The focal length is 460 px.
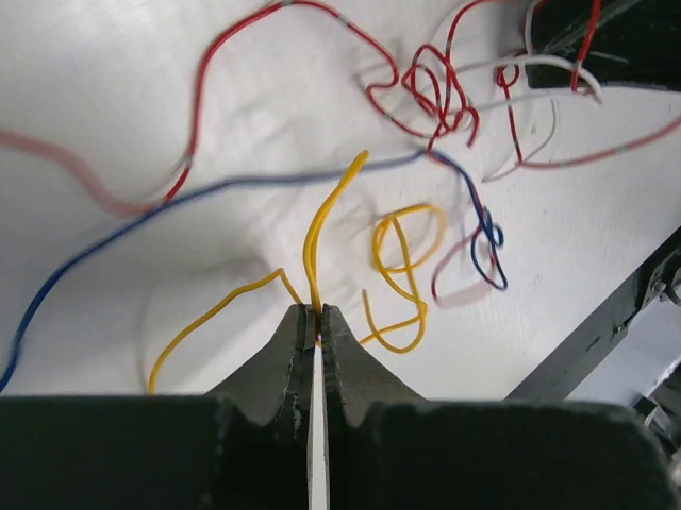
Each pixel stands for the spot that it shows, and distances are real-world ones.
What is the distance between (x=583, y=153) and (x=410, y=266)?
0.126m

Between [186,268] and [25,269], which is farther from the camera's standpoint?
[186,268]

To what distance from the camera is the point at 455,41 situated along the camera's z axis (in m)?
0.164

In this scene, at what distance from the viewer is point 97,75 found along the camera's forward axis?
0.105 metres

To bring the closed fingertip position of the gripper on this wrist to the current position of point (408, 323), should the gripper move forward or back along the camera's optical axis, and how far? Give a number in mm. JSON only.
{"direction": "forward", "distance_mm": 83}

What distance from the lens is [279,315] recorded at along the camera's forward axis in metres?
0.177

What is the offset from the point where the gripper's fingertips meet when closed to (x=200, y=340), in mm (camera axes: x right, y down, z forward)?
(-42, 10, 11)

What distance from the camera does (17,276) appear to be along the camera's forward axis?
0.115 m

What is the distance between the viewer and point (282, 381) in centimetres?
8.4

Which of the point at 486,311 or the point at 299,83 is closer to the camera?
the point at 299,83

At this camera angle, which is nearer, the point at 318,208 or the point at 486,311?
the point at 318,208

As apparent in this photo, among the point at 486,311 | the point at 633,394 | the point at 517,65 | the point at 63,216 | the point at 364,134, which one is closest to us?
the point at 63,216

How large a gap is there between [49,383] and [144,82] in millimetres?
93

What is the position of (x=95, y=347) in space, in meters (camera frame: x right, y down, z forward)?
(-0.075, 0.028, 0.137)

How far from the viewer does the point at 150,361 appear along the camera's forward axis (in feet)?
0.499

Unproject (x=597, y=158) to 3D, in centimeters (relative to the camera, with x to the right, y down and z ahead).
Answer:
(14.7, -5.5, 26.8)

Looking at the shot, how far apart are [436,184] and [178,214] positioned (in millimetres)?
108

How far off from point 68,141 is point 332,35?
78 millimetres

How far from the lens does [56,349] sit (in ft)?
0.428

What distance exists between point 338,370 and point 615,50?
0.142 m

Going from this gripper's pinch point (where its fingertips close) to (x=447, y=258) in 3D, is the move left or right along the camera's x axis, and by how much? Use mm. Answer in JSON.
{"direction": "right", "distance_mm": 58}

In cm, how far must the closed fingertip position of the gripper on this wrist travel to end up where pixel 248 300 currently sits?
3.1

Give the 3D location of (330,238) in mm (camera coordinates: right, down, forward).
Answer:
(-4, -6, 174)

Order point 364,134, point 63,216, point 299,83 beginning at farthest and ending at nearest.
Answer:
1. point 364,134
2. point 299,83
3. point 63,216

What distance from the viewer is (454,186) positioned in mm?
202

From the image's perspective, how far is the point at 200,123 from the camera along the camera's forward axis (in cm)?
12.4

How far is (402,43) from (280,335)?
4.04 inches
